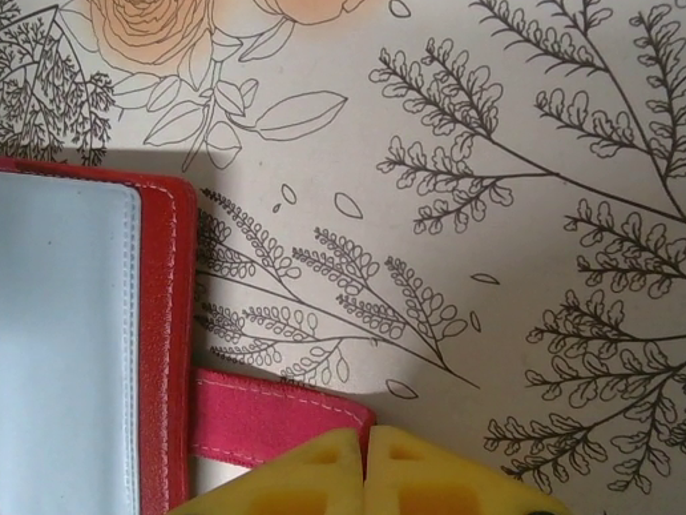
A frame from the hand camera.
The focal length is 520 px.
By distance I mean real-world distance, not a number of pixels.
How much distance lies between point (230, 411) and point (306, 190), point to point?
Answer: 51 millimetres.
Please tell me the depth of point (306, 190) as seen from the camera.
Answer: 104 millimetres.
Give me the depth of point (242, 304).
Answer: 113 millimetres.
